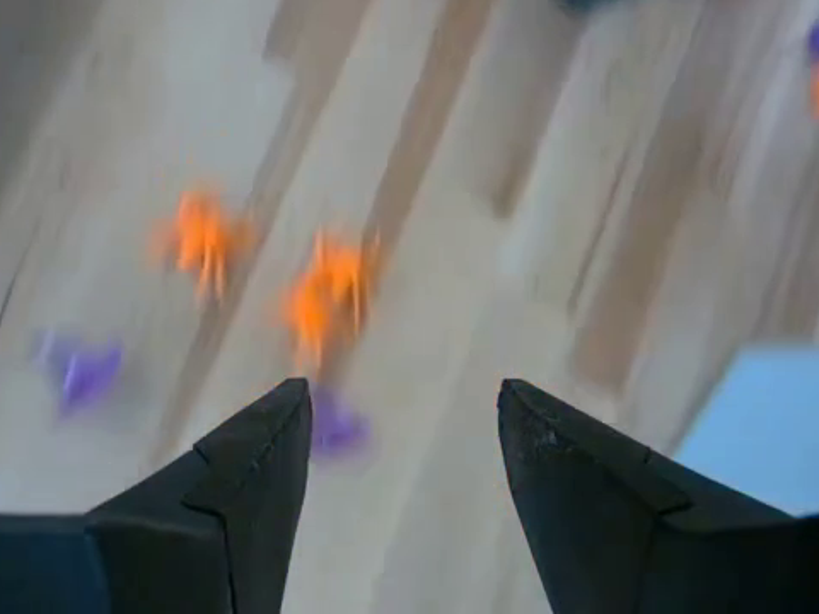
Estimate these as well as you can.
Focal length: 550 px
Question: The gripper should point straight at the orange spider at pixel x=198, y=237. How far must it move in each in-plane direction?
Answer: left 60 mm; up 19 mm

Question: The small purple trinket at pixel x=86, y=367: still ahead of the fingertips after they advance 30 mm in the direction they face?
Answer: yes

Question: What forward advance puts the fingertips level with the orange spider at pixel x=198, y=237?
Answer: 70 mm

Question: Is the gripper more to the left than the small purple trinket at pixel x=86, y=367 is?
Answer: no

